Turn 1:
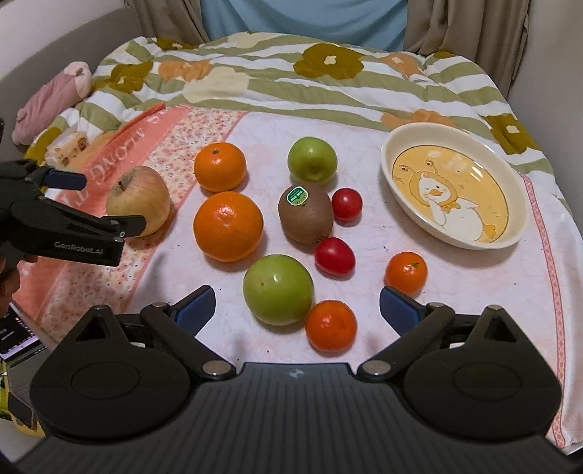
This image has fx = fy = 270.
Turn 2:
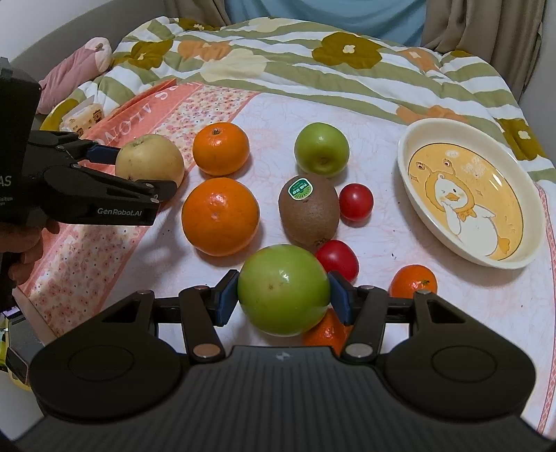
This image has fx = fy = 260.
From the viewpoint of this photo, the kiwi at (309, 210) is 0.193 m away.
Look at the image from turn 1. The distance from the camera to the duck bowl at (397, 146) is 0.313 m.
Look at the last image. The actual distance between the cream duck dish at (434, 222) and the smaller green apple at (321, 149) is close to 0.116 m.
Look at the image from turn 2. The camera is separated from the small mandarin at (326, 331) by 0.147 m.
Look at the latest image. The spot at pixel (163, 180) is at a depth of 0.209 m.
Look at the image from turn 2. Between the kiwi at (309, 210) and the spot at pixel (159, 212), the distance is 0.152 m.
